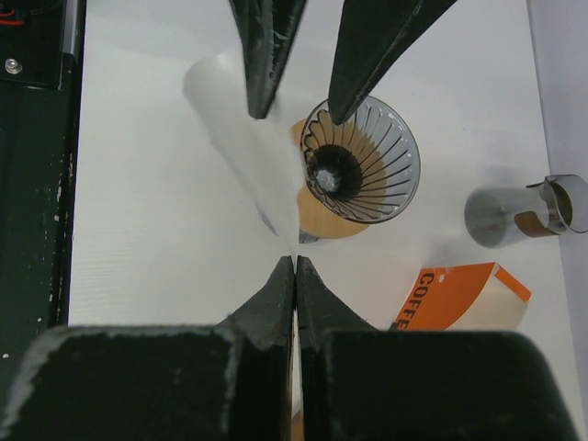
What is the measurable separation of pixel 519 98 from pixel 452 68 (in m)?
0.145

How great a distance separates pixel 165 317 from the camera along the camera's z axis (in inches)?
14.58

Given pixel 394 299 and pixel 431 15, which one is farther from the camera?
pixel 394 299

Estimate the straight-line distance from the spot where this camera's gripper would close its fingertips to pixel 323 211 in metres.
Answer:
0.185

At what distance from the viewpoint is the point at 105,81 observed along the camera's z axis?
38.4 centimetres

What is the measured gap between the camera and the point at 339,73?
0.503 feet

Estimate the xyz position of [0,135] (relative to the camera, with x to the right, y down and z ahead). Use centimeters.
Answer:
(-28.6, -8.4, 34.2)

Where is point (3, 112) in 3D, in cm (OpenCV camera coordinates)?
(-28.6, -10.7, 34.5)

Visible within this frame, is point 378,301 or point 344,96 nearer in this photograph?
point 344,96

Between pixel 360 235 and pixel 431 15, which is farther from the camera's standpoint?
pixel 360 235

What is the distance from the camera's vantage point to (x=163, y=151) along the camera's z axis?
39.4 cm

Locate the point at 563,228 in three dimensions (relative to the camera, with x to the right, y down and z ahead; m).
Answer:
(0.319, 0.007, 0.427)

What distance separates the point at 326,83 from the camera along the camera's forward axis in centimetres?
47.7

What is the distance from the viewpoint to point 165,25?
41.5 centimetres

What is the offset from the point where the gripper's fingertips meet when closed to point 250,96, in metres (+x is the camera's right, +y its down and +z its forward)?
(-0.018, -0.066, -0.009)

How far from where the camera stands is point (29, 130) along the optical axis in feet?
1.151

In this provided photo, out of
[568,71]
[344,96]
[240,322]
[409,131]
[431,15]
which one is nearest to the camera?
[240,322]

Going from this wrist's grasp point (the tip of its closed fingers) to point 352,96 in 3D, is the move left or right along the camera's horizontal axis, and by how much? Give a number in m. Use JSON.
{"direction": "right", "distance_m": 0.023}

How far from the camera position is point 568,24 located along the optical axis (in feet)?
1.973

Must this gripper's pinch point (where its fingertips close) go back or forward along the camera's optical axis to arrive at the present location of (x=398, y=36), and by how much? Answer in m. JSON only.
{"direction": "back", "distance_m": 0.027}

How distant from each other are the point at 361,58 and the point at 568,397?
0.655 metres

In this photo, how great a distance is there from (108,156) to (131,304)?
0.511ft

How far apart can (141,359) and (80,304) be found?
378mm

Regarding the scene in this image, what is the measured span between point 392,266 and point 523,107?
1.266ft

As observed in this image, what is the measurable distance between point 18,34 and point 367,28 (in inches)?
15.63

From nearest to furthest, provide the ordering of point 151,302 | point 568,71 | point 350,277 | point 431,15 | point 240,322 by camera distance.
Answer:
point 240,322
point 431,15
point 151,302
point 350,277
point 568,71

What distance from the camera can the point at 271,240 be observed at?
1.379 ft
